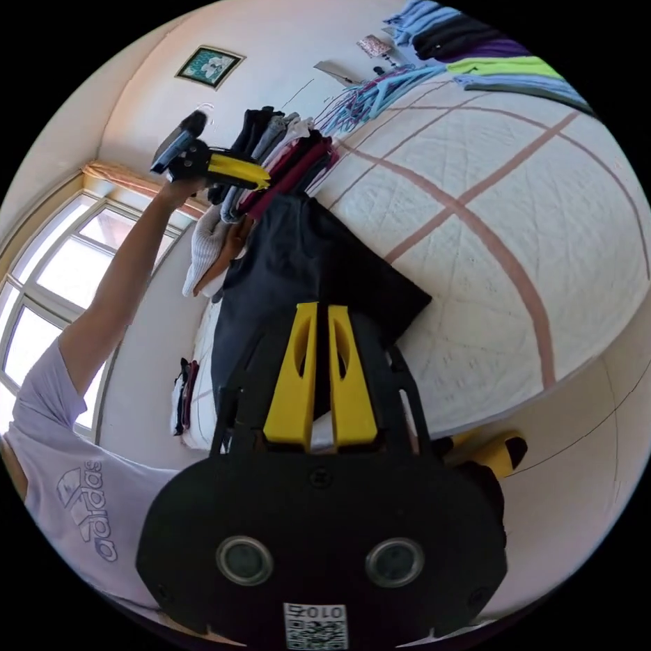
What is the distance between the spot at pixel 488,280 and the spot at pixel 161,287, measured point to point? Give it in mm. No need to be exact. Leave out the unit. 1862
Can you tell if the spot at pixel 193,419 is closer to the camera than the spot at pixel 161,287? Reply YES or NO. YES
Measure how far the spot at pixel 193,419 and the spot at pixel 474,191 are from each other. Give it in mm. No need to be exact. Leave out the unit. 905
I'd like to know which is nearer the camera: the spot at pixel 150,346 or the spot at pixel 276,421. spot at pixel 276,421
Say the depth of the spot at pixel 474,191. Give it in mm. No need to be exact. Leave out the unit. 119
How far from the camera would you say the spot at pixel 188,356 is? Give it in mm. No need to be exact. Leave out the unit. 1162
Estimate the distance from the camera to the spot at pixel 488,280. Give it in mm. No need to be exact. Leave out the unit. 107
